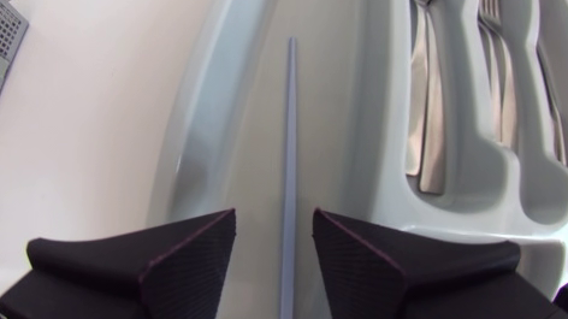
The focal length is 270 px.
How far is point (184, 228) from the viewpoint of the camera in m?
0.090

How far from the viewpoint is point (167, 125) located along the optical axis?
0.498ft

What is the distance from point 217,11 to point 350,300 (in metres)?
0.133

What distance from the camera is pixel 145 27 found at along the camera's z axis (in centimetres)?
17.0

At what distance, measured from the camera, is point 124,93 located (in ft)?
0.519

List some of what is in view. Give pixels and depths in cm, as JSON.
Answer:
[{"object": "thin blue stick", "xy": [289, 158], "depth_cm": 14.4}]

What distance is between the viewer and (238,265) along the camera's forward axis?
0.133 m

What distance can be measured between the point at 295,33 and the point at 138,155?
124mm

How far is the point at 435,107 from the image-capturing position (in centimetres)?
14.4

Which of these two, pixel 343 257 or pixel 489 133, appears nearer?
pixel 343 257

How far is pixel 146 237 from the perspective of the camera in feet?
0.250

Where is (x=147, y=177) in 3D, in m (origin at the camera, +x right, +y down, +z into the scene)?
(-0.079, 0.011, 0.146)

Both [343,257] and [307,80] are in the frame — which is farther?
[307,80]

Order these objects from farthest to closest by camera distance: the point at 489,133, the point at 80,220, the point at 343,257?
the point at 80,220
the point at 489,133
the point at 343,257

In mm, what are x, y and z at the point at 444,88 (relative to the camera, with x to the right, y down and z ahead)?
(100, -43, 145)

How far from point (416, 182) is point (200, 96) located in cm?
11.8

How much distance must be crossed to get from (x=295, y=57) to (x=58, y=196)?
0.624 feet

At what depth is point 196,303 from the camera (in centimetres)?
8.3
